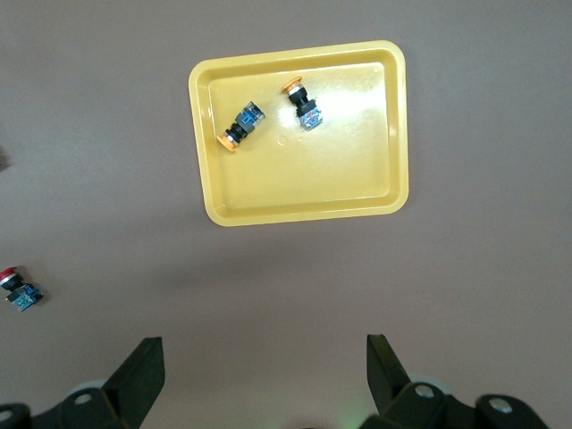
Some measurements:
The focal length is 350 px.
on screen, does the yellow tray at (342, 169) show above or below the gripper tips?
above
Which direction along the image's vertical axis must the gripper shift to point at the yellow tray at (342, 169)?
up
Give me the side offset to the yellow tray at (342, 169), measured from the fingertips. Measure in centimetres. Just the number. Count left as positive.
-10.6
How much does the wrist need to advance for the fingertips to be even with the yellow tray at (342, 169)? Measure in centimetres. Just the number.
42.4
